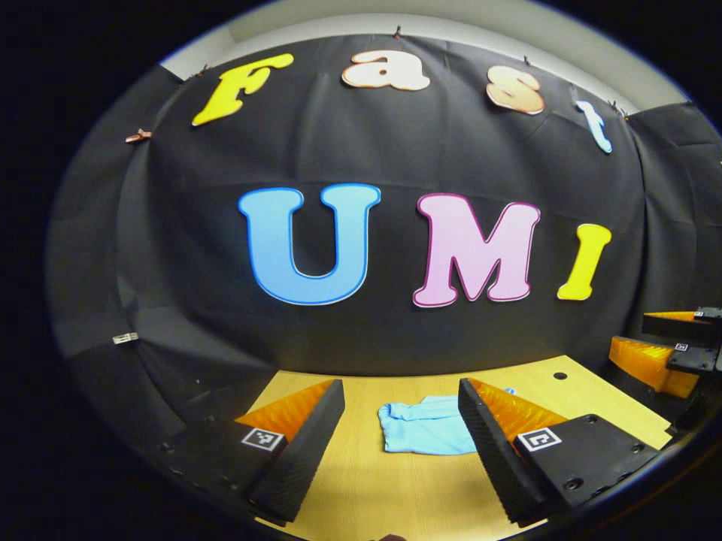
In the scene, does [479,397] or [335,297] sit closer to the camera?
[479,397]

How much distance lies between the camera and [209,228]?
1.726ft

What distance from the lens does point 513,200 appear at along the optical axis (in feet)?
1.56

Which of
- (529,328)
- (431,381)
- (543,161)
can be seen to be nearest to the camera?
(543,161)

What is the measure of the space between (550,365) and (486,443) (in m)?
0.92

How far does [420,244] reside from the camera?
0.52m

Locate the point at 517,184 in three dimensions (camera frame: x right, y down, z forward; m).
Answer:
(0.381, -0.252, 0.465)

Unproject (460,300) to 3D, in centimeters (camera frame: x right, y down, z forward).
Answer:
(24.9, 8.6, 55.6)

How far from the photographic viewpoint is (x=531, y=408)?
0.236 ft

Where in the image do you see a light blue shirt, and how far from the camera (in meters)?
(423, 428), 0.438 meters

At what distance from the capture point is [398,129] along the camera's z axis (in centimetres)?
46.4

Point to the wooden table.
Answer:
[388,497]

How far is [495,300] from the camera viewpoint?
55.0cm

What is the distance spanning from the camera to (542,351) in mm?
620

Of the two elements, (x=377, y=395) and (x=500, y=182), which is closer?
(x=500, y=182)

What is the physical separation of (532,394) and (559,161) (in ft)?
2.62

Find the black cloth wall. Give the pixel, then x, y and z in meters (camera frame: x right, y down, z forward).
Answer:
[404,315], at (0.106, 0.127, 0.578)

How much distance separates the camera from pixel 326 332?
60.4 cm

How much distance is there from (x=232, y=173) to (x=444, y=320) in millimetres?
699

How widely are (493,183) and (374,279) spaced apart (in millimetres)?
392
